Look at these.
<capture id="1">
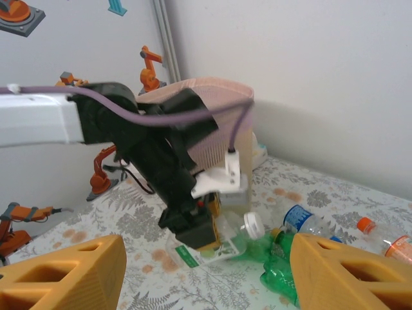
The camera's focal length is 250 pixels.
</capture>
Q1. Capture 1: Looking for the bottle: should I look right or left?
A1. Right

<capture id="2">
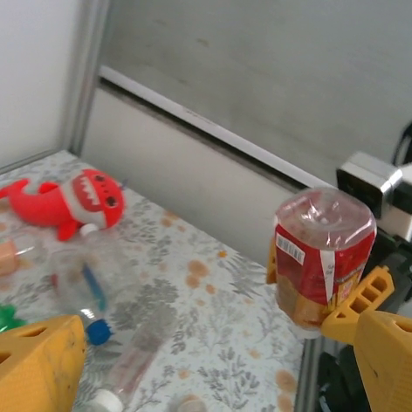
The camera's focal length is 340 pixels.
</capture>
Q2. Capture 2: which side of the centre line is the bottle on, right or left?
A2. Left

